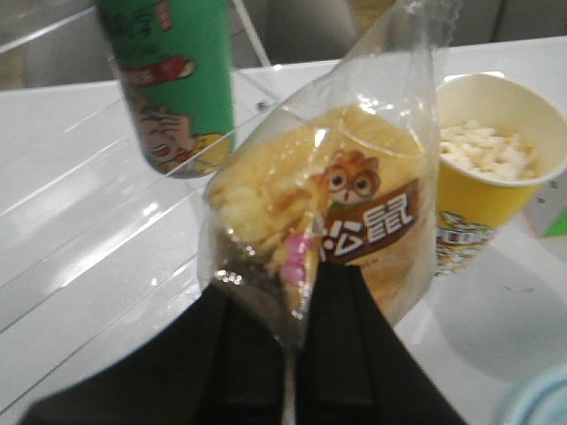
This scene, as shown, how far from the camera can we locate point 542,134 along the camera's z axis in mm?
371

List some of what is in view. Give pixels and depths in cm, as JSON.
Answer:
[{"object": "green can", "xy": [171, 71], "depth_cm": 24.5}, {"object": "white worktop", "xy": [70, 231], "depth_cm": 52.8}, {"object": "bread", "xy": [316, 222], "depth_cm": 10.1}]

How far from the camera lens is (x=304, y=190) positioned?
0.340 ft

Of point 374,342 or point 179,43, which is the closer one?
point 374,342

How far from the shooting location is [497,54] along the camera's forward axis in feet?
2.31

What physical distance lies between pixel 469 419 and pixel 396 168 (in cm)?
37.2

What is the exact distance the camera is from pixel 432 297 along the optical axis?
0.48 metres

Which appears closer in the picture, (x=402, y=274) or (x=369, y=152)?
(x=369, y=152)

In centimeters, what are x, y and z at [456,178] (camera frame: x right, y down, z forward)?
(12.7, -2.5, 34.5)

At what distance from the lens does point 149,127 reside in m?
0.28

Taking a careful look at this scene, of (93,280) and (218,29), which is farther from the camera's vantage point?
(93,280)

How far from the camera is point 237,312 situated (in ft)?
0.31

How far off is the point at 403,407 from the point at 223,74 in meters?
0.23

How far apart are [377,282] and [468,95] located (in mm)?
317

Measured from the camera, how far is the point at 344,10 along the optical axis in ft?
2.47

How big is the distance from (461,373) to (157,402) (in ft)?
1.40

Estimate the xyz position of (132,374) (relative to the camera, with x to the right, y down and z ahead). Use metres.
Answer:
(-0.023, 0.024, 0.074)

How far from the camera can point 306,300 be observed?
9.3 centimetres
